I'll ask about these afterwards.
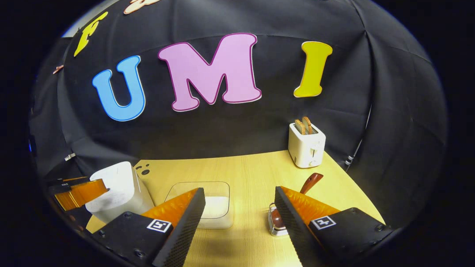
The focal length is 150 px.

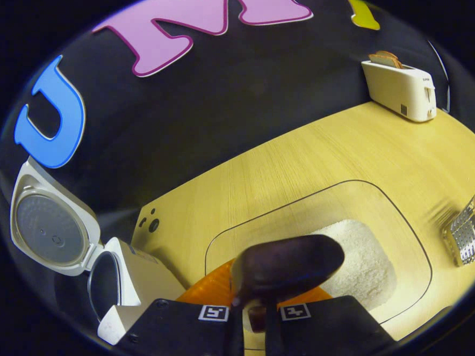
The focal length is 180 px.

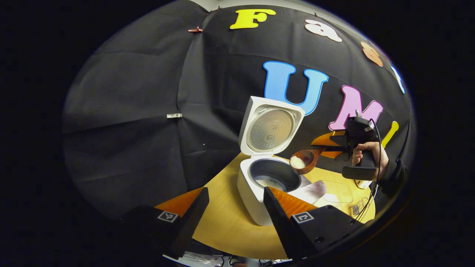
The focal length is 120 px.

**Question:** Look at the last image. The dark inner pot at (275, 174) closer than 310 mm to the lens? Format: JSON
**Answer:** {"result": false}

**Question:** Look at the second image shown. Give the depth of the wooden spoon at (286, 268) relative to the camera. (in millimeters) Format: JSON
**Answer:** {"result_mm": 59}

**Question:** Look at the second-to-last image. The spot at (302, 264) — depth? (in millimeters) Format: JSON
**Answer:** {"result_mm": 59}

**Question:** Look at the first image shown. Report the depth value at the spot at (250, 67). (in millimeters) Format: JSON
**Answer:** {"result_mm": 459}

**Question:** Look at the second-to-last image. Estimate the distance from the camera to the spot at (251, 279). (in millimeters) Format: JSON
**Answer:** {"result_mm": 61}

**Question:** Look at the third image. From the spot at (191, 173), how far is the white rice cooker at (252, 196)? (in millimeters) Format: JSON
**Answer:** {"result_mm": 621}

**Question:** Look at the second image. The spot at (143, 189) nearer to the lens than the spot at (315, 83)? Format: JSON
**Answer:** {"result": false}

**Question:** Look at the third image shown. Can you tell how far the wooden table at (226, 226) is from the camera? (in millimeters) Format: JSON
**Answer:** {"result_mm": 266}

